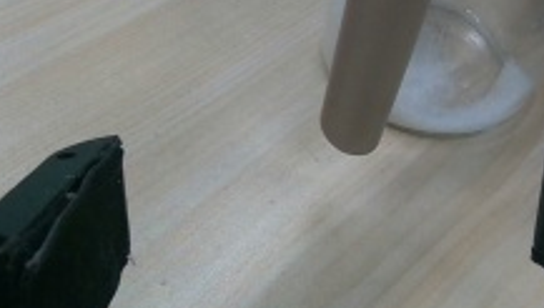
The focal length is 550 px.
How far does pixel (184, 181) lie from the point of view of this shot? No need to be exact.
17 cm
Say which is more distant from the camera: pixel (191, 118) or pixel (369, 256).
pixel (191, 118)
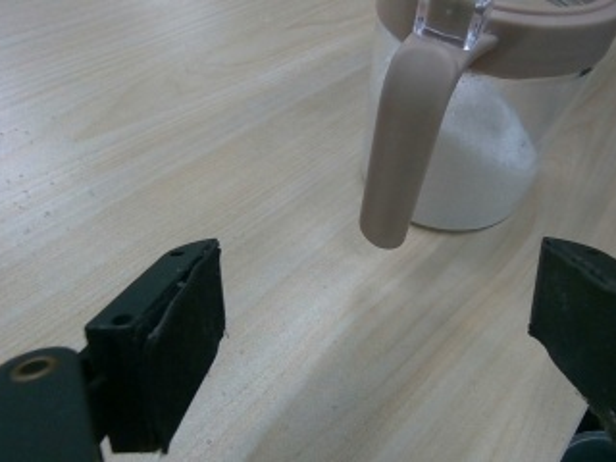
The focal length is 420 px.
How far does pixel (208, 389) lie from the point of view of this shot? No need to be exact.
14 cm
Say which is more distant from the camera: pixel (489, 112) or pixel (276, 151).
pixel (276, 151)
